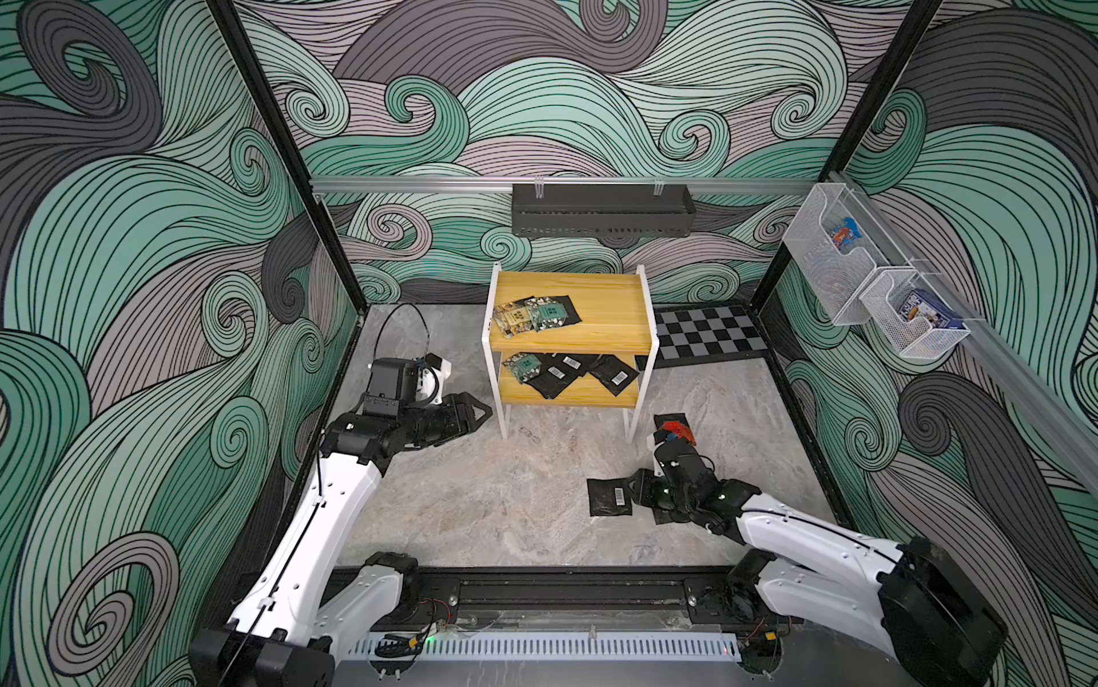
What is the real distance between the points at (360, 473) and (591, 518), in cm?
52.5
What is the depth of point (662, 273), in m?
1.21
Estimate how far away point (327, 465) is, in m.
0.48
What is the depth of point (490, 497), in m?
0.88
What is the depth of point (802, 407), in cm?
106.9
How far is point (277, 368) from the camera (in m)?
0.89
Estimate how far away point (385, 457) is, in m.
0.52
